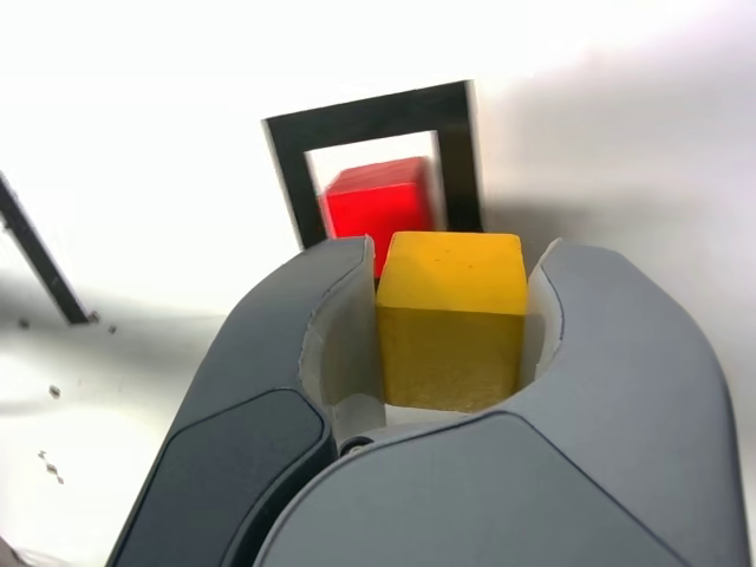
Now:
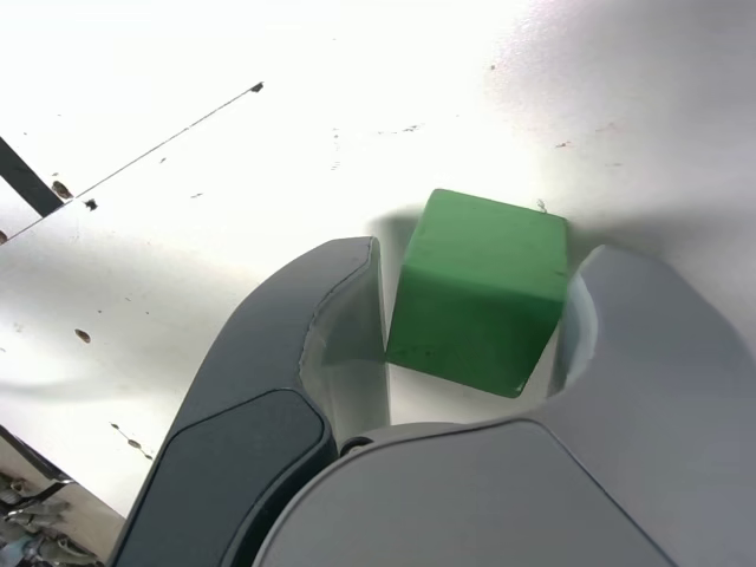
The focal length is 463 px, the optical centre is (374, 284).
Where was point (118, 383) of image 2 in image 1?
[66, 426]
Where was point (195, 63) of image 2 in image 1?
[212, 298]
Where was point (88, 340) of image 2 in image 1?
[57, 395]
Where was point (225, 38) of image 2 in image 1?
[232, 296]
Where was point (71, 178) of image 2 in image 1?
[105, 315]
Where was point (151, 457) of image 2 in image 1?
[63, 481]
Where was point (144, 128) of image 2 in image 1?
[170, 310]
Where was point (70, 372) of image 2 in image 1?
[23, 412]
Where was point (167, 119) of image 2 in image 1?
[185, 312]
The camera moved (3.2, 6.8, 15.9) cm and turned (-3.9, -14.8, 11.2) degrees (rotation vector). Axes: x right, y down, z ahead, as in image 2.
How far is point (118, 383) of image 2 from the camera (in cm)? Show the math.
Match in image 1: (66, 426)
Lens distortion: small
Corrected for the turn = (66, 426) rotated by (3.9, 14.8, -11.2) degrees = (244, 417)
Parallax in x = 244 - 118 = 126 px
Pixels from centre = 244 - 374 = -130 px
Depth = (focal length · move right - pixels from centre · move ahead) / parallax = (463 · 3.2 - (-130) · 15.9) / 126 = (1481.6 - (-2067)) / 126 = 3548.6 / 126 = 28.2 cm
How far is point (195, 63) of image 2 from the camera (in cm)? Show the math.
Match in image 1: (212, 298)
Lens distortion: small
Corrected for the turn = (212, 298) rotated by (3.9, 14.8, -11.2) degrees = (340, 285)
Parallax in y = 285 - 63 = 222 px
Pixels from centre = 285 - 284 = 1 px
Depth = (focal length · move down - pixels from centre · move ahead) / parallax = (463 · 6.8 - 1 · 15.9) / 222 = (3148.4 - 15.9) / 222 = 3132.5 / 222 = 14.1 cm
